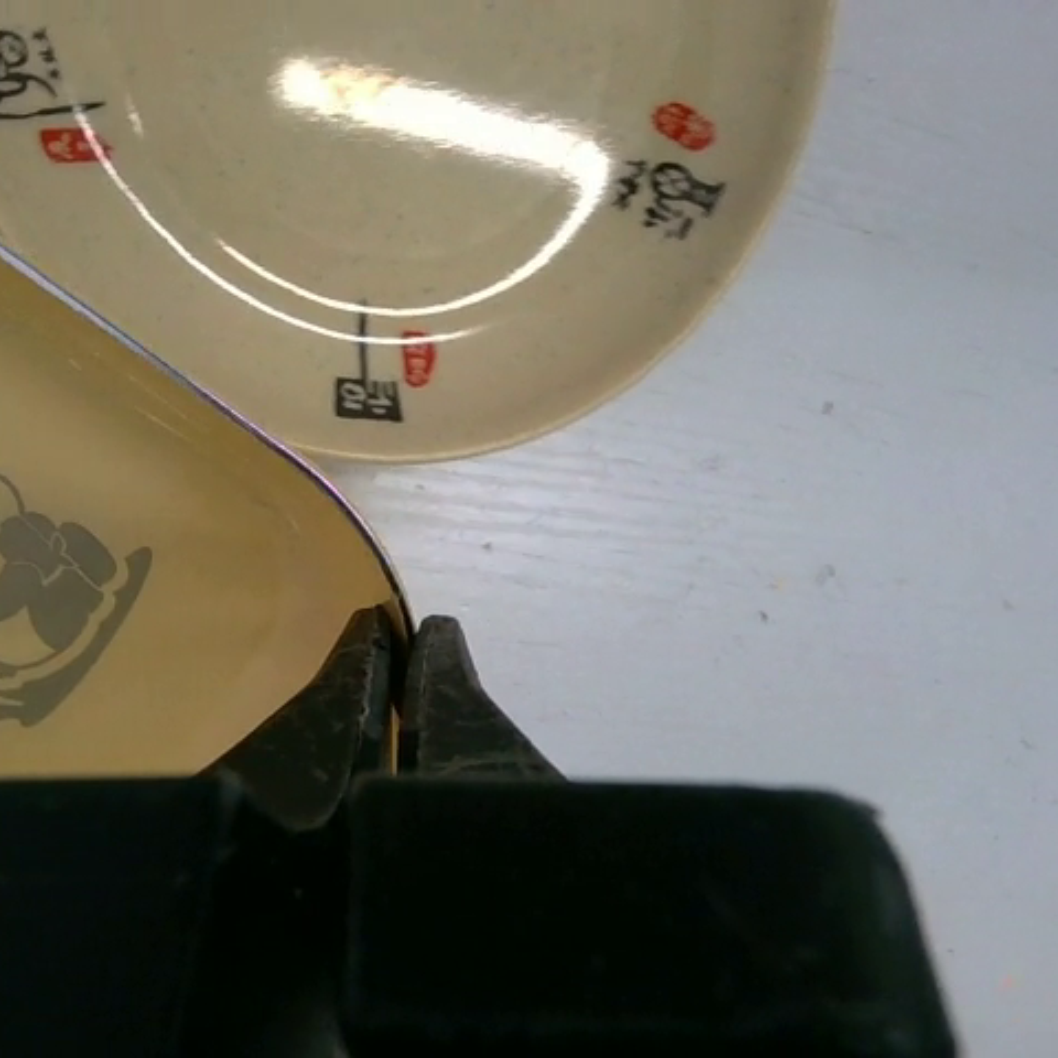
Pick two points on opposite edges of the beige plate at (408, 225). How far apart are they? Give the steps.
Real span ≈ 13.5 cm
Edges: (1, 230), (759, 230)
Span in the image = 759 - 1 = 758 px
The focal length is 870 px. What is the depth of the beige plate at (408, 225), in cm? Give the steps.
Depth = focal length × real span / span in the image = 870 × 13.5 / 758 = 15.5 cm
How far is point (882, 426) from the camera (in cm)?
21.0
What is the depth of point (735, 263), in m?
0.166
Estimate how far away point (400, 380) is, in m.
0.167
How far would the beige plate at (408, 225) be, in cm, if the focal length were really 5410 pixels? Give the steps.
Depth = focal length × real span / span in the image = 5410 × 13.5 / 758 = 96.4 cm
